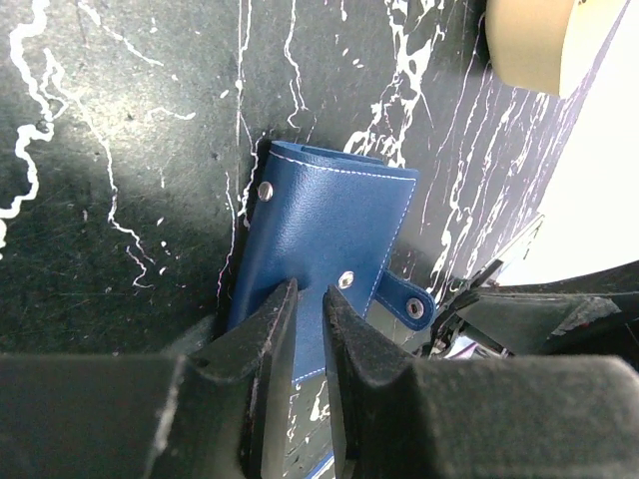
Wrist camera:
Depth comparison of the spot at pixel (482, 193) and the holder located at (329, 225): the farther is the spot at pixel (482, 193).
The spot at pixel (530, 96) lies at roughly 32.8 cm from the camera.
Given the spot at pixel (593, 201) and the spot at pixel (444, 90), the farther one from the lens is the spot at pixel (593, 201).
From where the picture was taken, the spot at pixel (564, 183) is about 62.3 cm away.
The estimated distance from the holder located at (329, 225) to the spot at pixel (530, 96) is 28.2 cm.
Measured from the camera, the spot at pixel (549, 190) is 62.6 cm away.
